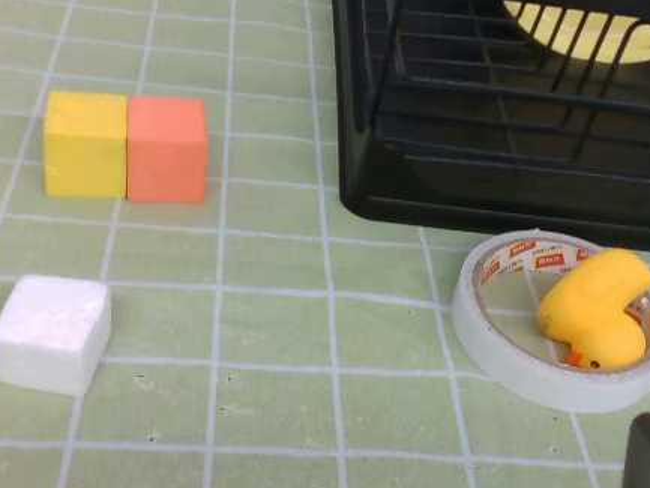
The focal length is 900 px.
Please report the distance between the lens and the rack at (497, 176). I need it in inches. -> 17.9 inches
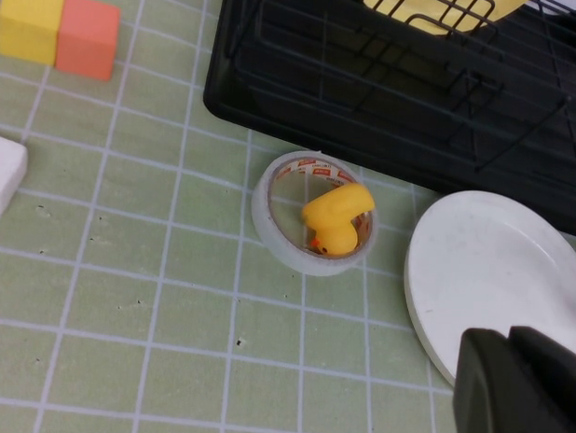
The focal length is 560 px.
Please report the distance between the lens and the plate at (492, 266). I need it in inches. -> 18.9 inches
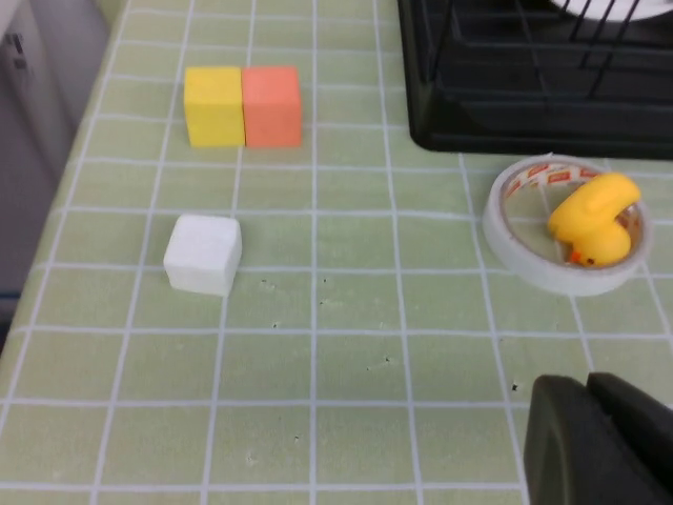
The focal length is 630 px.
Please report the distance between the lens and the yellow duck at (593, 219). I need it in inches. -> 14.4 inches
